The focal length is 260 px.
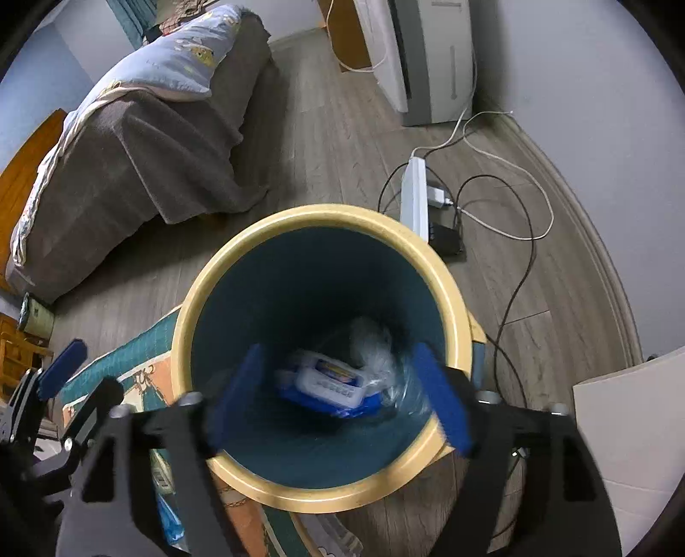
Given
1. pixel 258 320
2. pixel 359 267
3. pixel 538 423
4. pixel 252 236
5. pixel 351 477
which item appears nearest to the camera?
pixel 538 423

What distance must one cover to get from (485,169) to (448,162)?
0.095m

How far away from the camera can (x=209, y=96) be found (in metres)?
0.410

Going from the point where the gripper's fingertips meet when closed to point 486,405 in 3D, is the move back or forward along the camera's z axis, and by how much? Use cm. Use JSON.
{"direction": "back", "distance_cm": 6.0}

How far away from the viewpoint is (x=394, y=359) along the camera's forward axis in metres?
0.373

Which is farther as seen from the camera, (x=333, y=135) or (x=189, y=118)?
(x=333, y=135)

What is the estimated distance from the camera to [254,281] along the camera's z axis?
0.900 feet

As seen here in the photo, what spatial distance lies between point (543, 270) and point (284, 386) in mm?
504

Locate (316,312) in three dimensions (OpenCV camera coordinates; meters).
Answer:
(-0.033, 0.045, 0.377)

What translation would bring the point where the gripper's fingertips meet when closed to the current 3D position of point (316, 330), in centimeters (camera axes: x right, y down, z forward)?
(-3.6, 4.0, 27.3)

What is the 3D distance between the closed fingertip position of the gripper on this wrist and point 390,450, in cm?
11.5

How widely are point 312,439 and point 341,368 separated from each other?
114 mm

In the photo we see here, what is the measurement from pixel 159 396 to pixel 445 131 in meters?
0.847

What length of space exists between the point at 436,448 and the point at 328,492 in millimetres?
79

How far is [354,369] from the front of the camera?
0.370 metres

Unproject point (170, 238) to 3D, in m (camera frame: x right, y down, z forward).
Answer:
(-0.549, -0.139, 0.723)

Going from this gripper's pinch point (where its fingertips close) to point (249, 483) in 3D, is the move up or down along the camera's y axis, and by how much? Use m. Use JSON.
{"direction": "down", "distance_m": 0.116}

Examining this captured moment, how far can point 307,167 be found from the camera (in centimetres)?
67.8

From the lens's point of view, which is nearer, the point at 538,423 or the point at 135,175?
the point at 538,423

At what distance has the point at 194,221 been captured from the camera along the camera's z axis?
0.716 m

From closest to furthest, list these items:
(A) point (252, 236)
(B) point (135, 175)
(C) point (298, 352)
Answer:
(A) point (252, 236), (C) point (298, 352), (B) point (135, 175)

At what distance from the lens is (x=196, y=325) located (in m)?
0.231

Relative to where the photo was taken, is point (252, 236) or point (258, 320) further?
point (258, 320)

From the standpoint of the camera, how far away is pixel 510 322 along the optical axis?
0.383 metres

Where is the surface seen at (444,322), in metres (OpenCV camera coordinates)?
(0.074, 0.029, 0.173)

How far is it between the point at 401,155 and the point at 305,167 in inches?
10.40

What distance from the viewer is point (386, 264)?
9.51 inches
